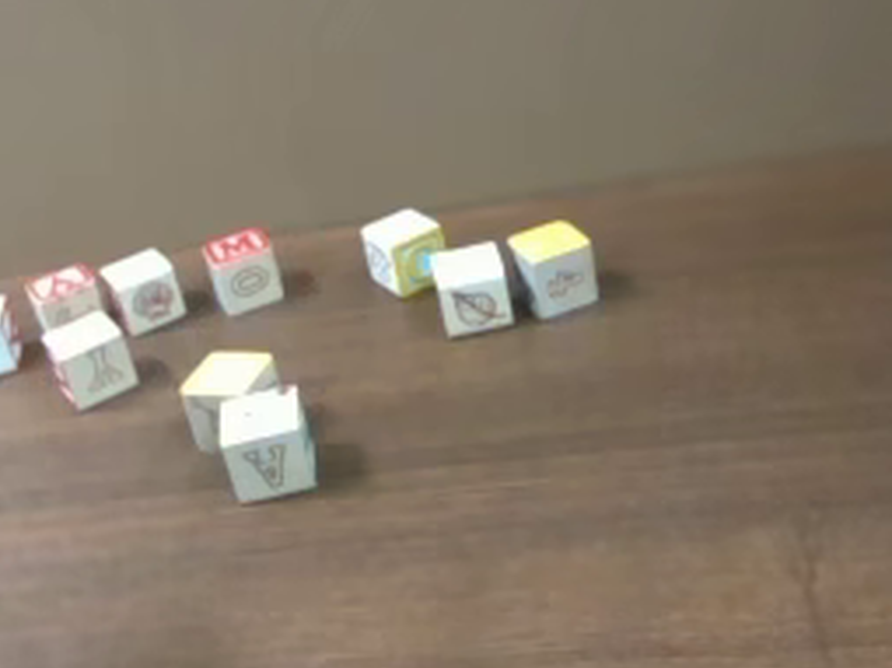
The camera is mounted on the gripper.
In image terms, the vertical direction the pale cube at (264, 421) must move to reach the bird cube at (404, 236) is up.
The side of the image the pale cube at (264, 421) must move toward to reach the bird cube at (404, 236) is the right.
